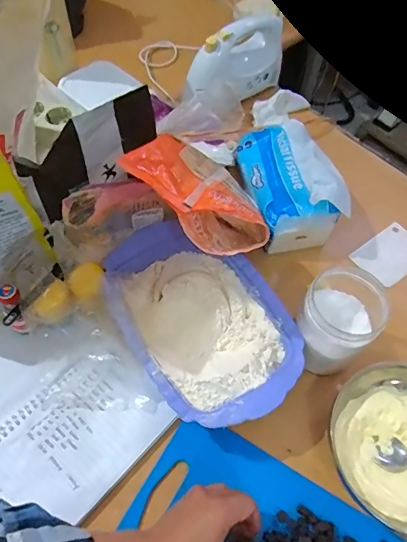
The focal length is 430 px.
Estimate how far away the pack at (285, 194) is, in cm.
65.3
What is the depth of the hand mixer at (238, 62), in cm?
77.2
